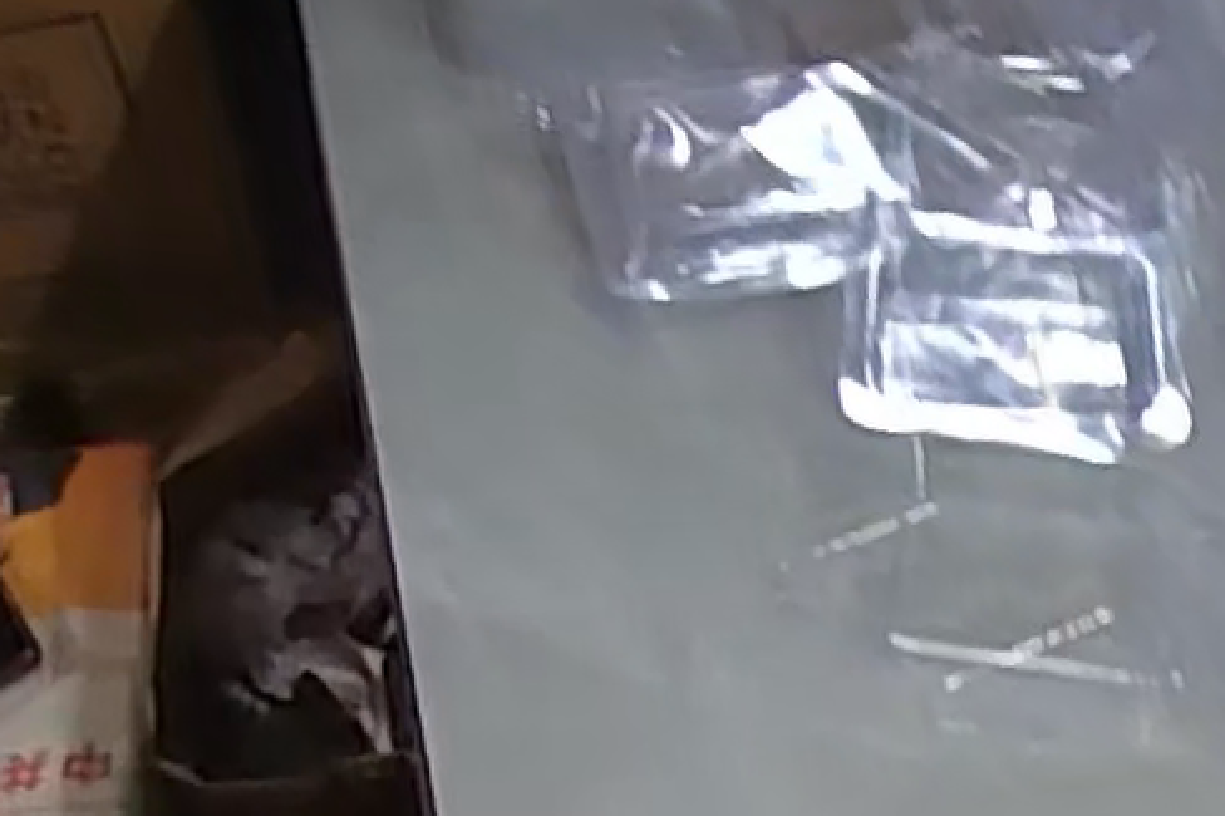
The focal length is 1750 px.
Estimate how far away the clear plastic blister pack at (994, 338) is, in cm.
49.1
